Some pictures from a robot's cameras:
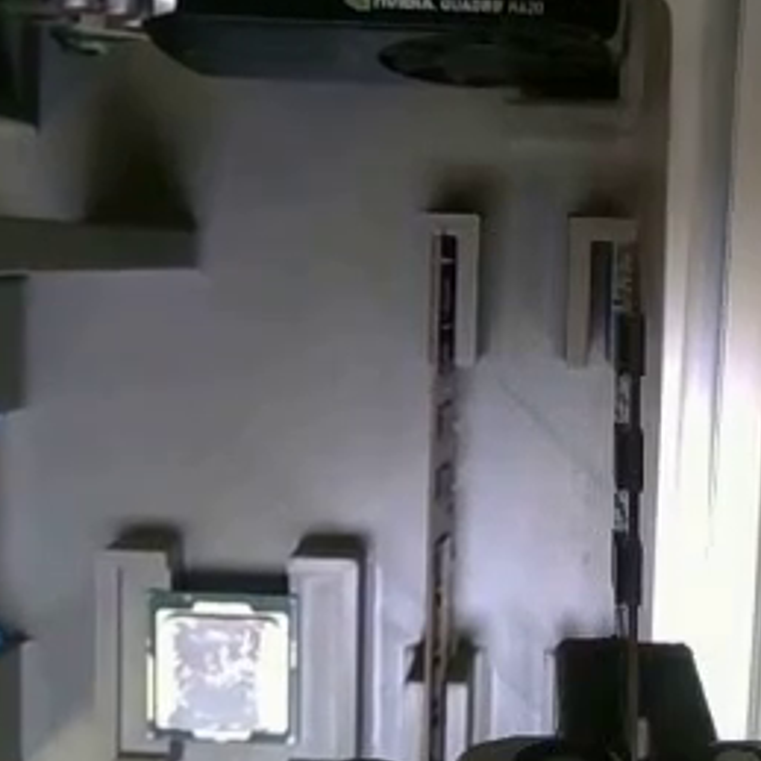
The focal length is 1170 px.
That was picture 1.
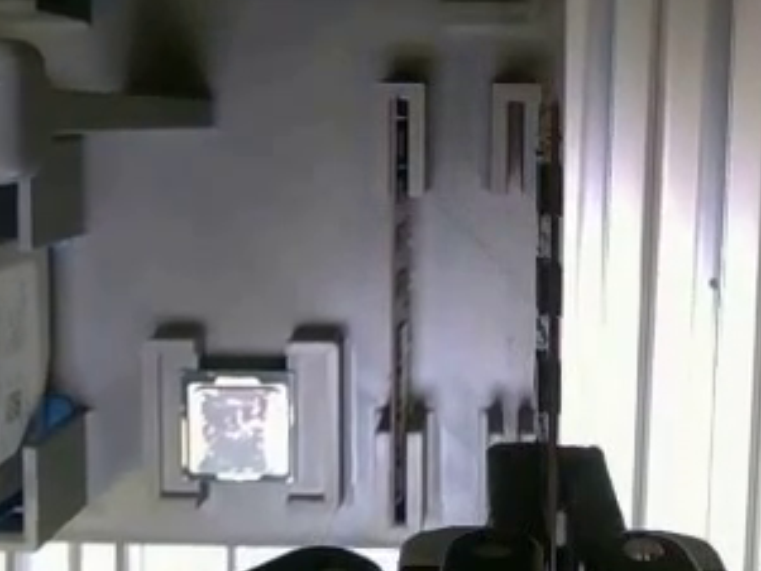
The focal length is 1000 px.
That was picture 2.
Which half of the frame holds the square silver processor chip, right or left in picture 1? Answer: Left
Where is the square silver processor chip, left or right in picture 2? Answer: Left
